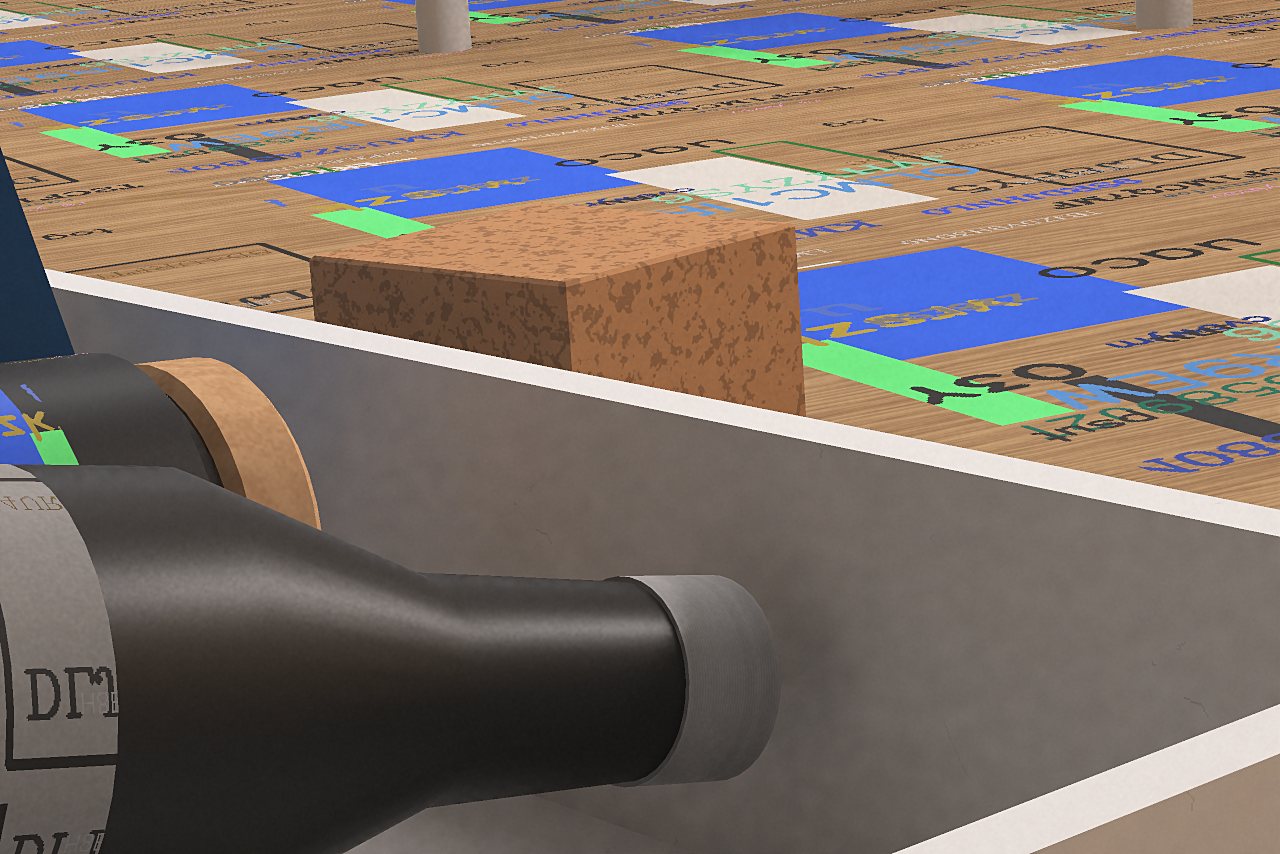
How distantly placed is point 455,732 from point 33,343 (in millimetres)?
134

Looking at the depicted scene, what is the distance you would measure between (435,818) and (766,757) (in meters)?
0.070

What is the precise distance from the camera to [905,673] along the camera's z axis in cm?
45.7

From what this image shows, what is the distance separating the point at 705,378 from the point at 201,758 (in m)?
0.225

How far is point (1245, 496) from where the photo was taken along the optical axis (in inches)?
27.68

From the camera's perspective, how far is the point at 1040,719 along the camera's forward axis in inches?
17.22

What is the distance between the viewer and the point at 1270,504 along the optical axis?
695 mm

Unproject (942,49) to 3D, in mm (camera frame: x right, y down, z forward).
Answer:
(146, -182, 1541)

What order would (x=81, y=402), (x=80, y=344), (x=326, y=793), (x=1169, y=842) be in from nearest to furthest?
(x=1169, y=842) → (x=326, y=793) → (x=81, y=402) → (x=80, y=344)

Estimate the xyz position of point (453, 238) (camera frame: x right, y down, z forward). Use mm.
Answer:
(-36, -36, 608)

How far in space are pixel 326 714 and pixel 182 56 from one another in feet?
4.570

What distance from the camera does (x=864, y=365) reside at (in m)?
0.861

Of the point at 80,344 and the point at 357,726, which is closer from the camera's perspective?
the point at 357,726

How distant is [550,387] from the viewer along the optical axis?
0.510 meters

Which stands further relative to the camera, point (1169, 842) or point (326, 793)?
point (326, 793)

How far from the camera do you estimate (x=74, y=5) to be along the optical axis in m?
2.100

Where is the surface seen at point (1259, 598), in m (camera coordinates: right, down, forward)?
(0.078, 0.022, 0.402)

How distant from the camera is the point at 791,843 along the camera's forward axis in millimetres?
485

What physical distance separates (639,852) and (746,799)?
25 mm

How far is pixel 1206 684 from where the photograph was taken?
41.2 cm

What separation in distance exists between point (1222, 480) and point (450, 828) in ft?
0.849

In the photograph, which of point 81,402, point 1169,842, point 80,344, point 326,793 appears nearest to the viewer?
point 1169,842
